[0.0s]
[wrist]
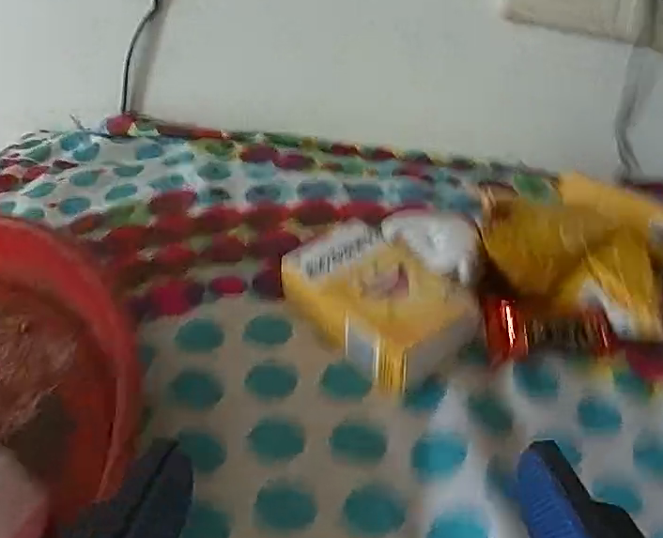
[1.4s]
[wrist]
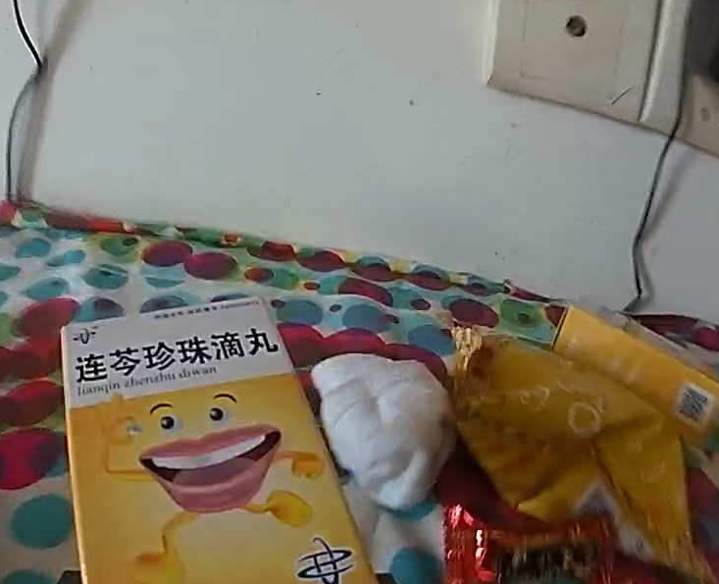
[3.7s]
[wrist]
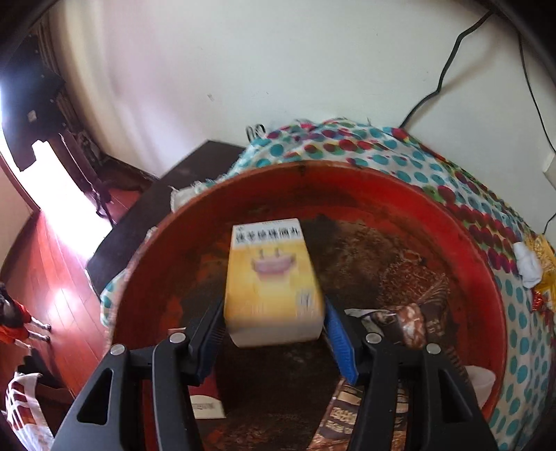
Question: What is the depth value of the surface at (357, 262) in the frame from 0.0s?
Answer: 282 mm

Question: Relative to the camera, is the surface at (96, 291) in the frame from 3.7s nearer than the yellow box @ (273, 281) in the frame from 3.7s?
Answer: No

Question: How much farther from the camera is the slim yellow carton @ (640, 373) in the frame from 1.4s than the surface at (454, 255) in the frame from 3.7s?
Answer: 97 mm

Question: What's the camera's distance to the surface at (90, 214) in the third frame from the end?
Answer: 372 mm

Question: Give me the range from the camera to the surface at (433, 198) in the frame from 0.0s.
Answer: 386 mm

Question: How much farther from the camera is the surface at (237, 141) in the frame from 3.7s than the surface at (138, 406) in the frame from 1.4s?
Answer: 416 mm

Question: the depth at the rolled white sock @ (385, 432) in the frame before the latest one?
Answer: 194 mm

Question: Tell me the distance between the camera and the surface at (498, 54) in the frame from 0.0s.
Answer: 379 mm

